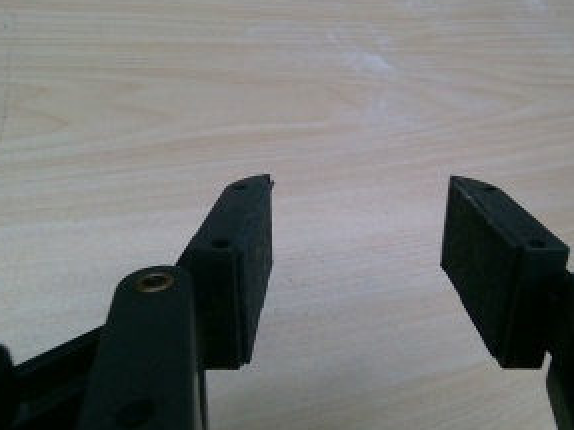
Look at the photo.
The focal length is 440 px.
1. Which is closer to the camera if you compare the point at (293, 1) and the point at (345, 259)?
the point at (345, 259)
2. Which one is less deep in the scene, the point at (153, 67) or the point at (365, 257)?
the point at (365, 257)
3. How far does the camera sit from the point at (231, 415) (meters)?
approximately 0.137 m
